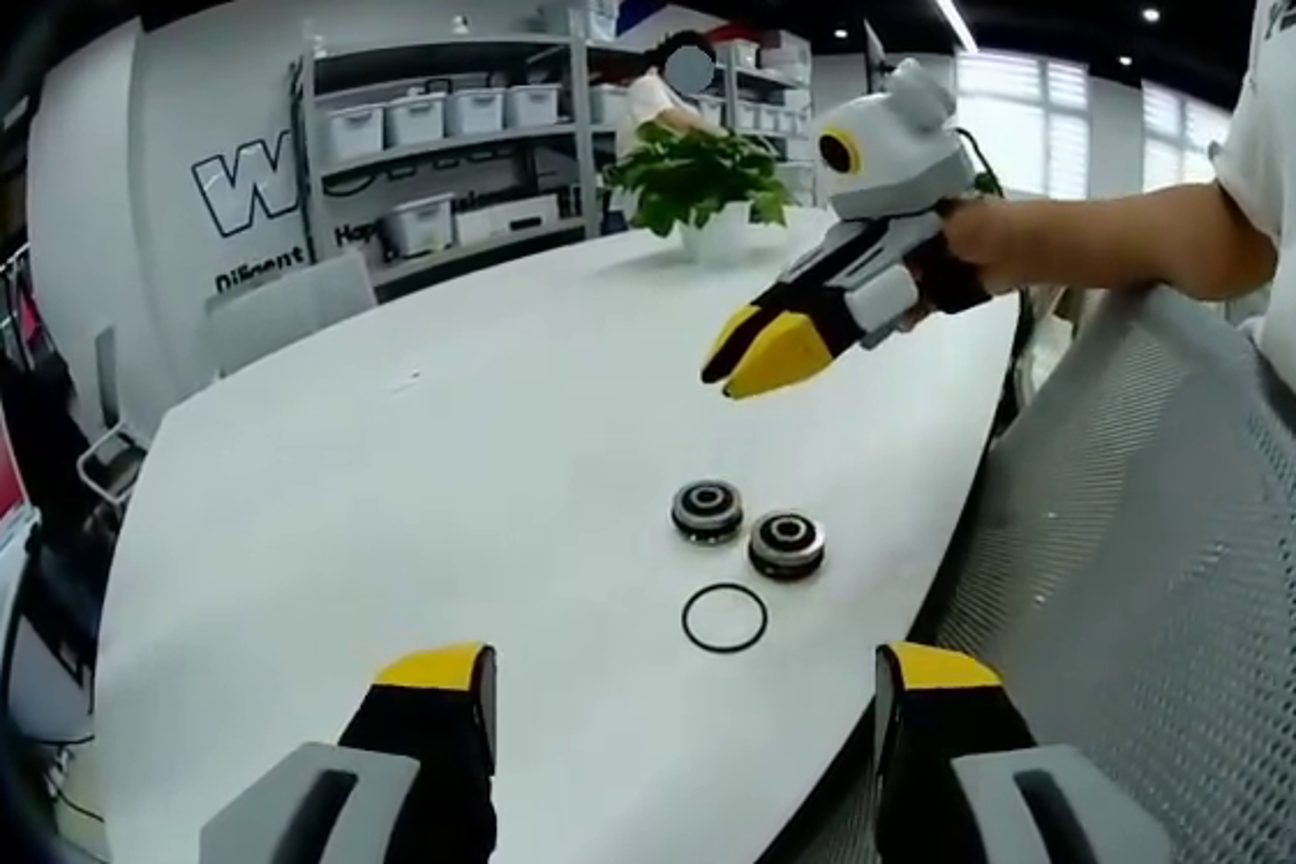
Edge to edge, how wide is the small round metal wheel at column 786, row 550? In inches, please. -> approximately 1.6 inches
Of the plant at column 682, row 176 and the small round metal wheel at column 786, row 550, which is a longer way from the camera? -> the plant
